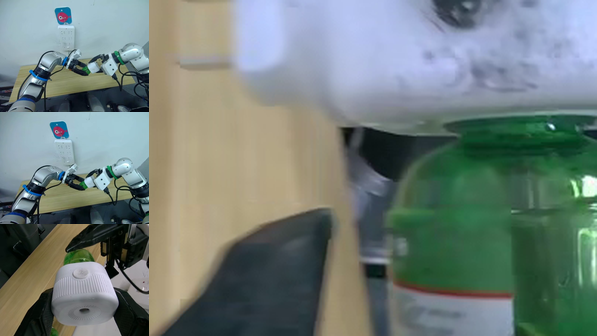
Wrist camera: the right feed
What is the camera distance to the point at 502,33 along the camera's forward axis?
66mm

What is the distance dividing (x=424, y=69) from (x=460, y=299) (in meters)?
0.031

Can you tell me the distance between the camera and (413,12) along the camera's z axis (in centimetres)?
6.8

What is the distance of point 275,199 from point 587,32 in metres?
0.303

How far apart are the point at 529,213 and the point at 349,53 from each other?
0.102ft

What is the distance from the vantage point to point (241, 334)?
6.5 cm

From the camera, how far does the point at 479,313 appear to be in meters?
0.078

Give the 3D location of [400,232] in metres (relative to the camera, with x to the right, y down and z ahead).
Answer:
(0.004, 0.009, 0.082)

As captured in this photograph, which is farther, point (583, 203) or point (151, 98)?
point (151, 98)

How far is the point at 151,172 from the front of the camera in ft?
1.116

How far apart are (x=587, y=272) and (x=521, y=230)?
0.012m

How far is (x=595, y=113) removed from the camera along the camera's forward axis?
0.237ft

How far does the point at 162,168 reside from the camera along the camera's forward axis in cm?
34.4

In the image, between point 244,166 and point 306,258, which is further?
point 244,166

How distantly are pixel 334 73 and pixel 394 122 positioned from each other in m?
0.010

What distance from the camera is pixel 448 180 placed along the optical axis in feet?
0.248

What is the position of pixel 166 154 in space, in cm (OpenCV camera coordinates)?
(-11.5, -0.8, 35.0)

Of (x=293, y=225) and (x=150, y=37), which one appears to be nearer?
(x=293, y=225)

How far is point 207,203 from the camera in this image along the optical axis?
0.340 meters

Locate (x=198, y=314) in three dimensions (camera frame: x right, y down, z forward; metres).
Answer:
(-0.019, 0.016, 0.068)
